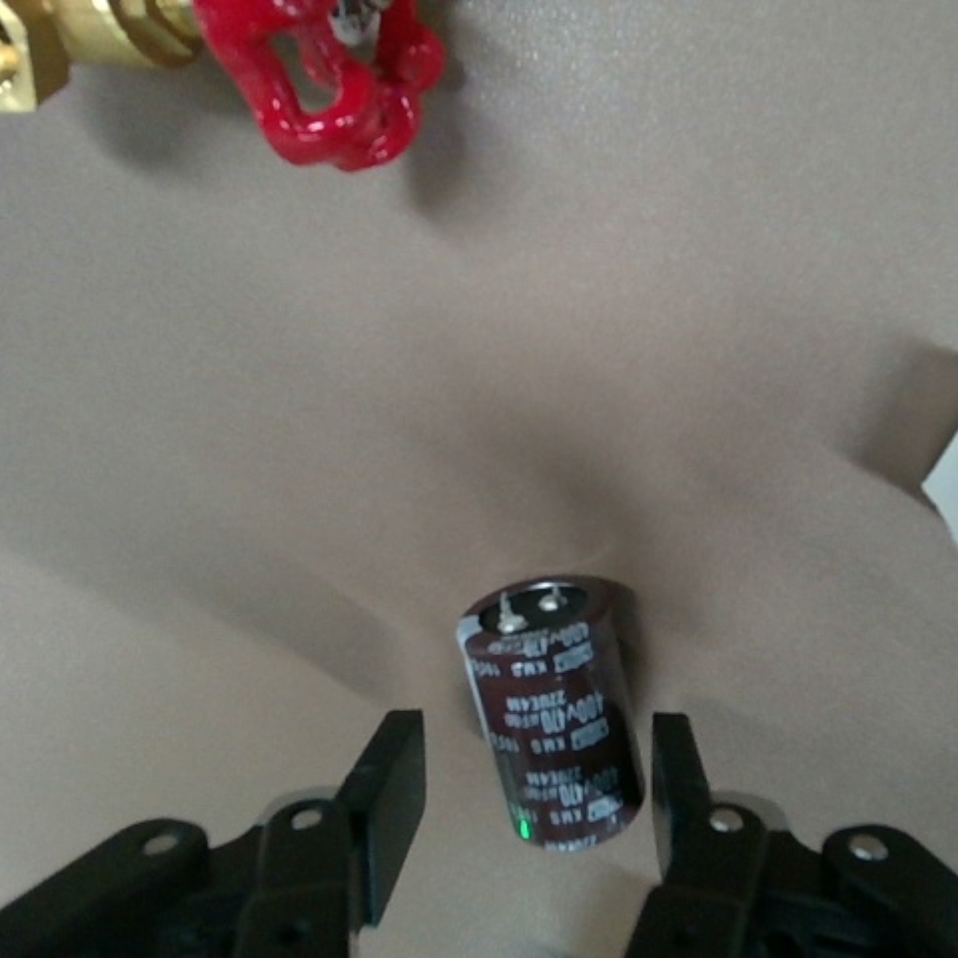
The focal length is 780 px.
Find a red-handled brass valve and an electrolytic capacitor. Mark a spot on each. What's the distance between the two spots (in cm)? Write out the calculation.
Red-handled brass valve: at (340, 82), depth ≈ 10.4 cm
Electrolytic capacitor: at (547, 721), depth ≈ 14.2 cm
Gap in the image plane ≈ 10.1 cm
Depth gap = 14.2 − 10.4 = 3.8 cm
Straight-line distance = √(gap in the image plane² + depth gap²) = √(10.1² + 3.8²) = 10.8 cm
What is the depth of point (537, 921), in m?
0.20
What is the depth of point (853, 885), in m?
0.10
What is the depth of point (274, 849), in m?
0.11
